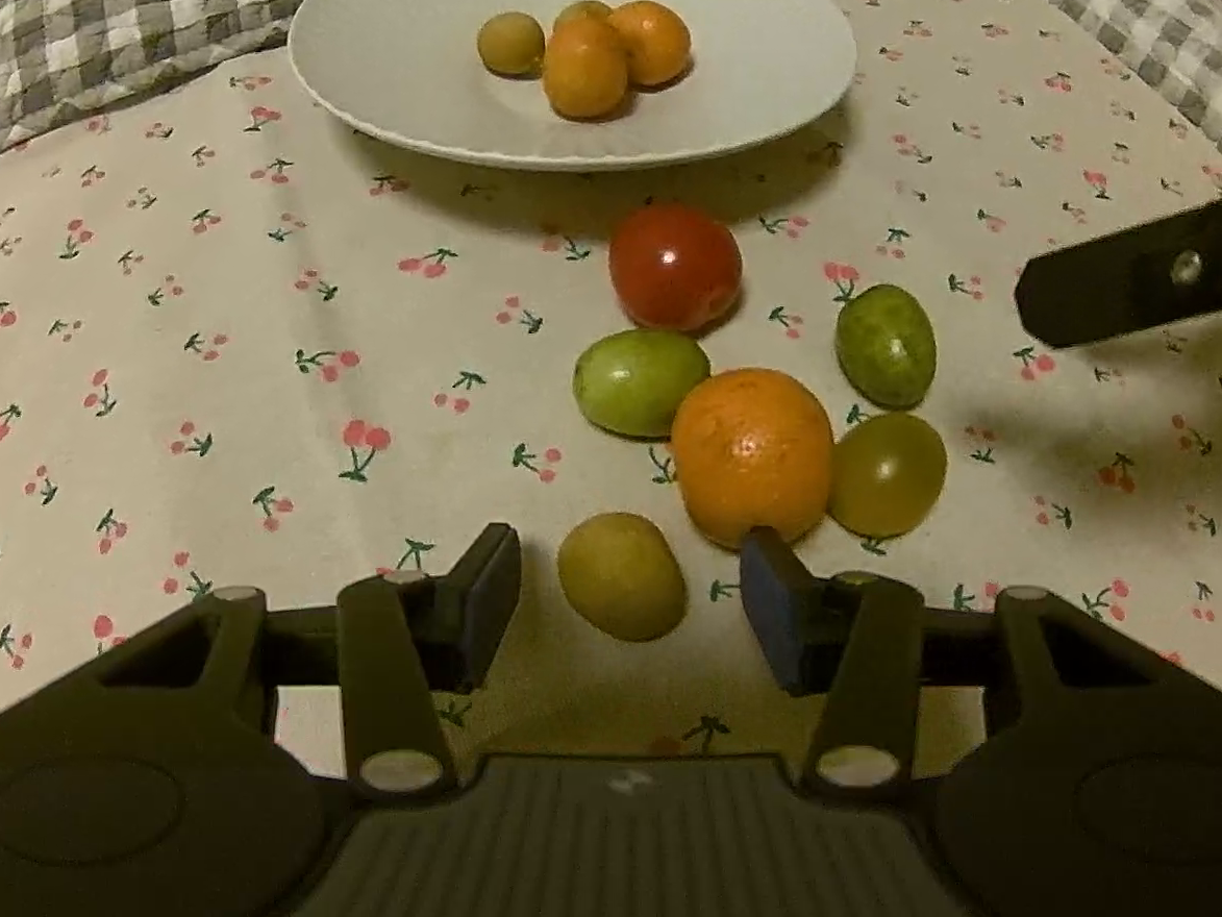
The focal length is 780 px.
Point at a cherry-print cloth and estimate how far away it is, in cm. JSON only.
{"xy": [201, 339], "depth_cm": 20.4}
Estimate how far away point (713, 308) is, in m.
0.214
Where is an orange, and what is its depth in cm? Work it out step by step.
Pixel: (751, 432)
Endpoints: (674, 466), (833, 447)
Span in the image = √((833 − 674)² + (466 − 447)²) = 160 px
Real span ≈ 3.5 cm
Distance from the camera = focal length × real span / span in the image = 780 × 3.5 / 160 = 17.1 cm
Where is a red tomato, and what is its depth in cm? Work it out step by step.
Pixel: (676, 264)
Endpoints: (611, 267), (741, 267)
Span in the image = 741 − 611 = 130 px
Real span ≈ 3.7 cm
Distance from the camera = focal length × real span / span in the image = 780 × 3.7 / 130 = 22.2 cm
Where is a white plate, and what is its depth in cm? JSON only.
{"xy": [387, 38], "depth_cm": 27.4}
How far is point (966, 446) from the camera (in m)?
0.202
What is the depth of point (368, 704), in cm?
7.0
